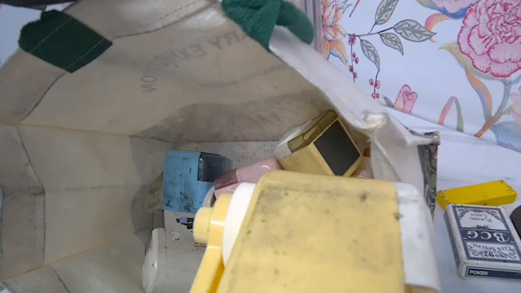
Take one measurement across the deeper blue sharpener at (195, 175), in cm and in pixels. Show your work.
Real size: about 6.6 cm
Edge pixels: (191, 213), (199, 152)
Size in the image = sqrt((199 - 191)^2 + (213 - 152)^2) = 62 px
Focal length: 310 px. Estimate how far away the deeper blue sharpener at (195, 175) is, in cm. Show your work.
Distance = focal length * real size / size in the image = 310 * 6.6 / 62 = 33.0 cm
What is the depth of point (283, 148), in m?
0.306
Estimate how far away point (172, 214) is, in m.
0.346
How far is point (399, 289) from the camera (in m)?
0.082
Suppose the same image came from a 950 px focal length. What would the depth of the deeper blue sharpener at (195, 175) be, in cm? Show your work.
Distance = focal length * real size / size in the image = 950 * 6.6 / 62 = 101.1 cm
